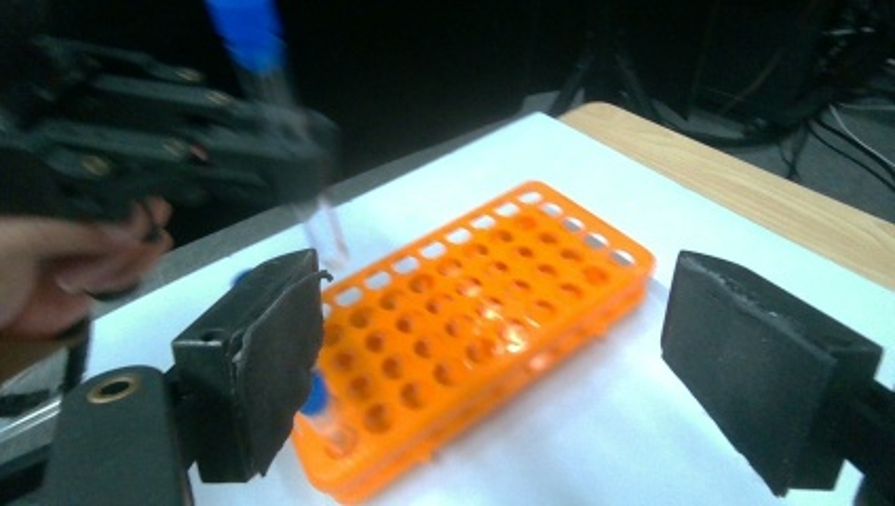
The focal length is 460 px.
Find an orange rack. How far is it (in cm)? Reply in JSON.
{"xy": [459, 319], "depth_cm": 28.4}
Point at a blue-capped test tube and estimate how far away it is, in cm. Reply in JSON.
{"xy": [264, 79], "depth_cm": 14.3}
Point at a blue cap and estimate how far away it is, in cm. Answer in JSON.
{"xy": [262, 30], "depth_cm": 13.1}
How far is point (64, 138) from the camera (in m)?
0.144
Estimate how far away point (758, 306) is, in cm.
7.2
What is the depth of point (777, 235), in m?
0.354
